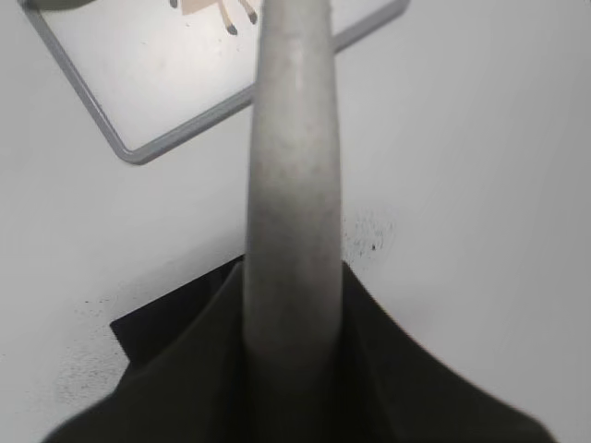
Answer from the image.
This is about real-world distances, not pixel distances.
**How far is the point at (x=335, y=300) to the point at (x=355, y=307)?**
It comes to 0.6 centimeters.

**Give the depth of the point at (x=335, y=300) relative to the camera.**
Depth: 9.1 centimeters.

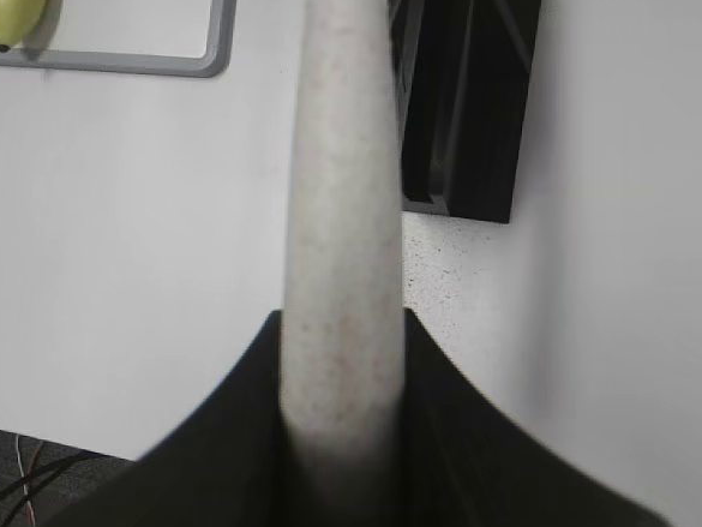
**How far is the point at (x=286, y=427) to the point at (x=601, y=370)?**
It comes to 24.5 centimeters.

**Give the depth of the point at (x=234, y=227) relative to the camera.**
Depth: 33.1 centimeters.

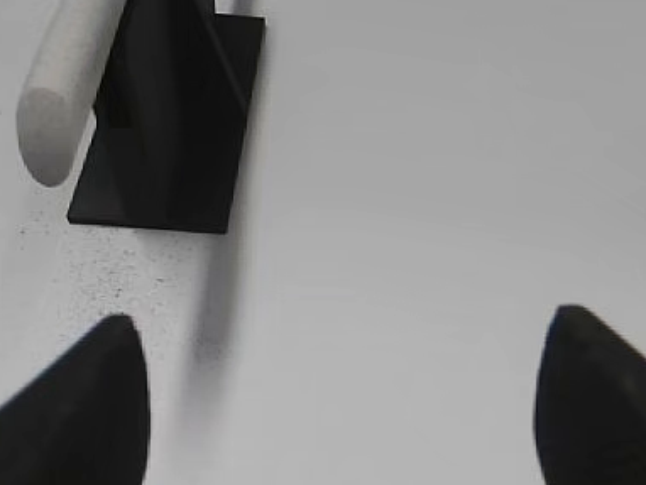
**How far is the point at (x=269, y=479) to the point at (x=82, y=5)?**
It comes to 19.7 centimeters.

**Give the depth of the point at (x=513, y=343) relative to the camera.**
Depth: 38.0 centimeters.

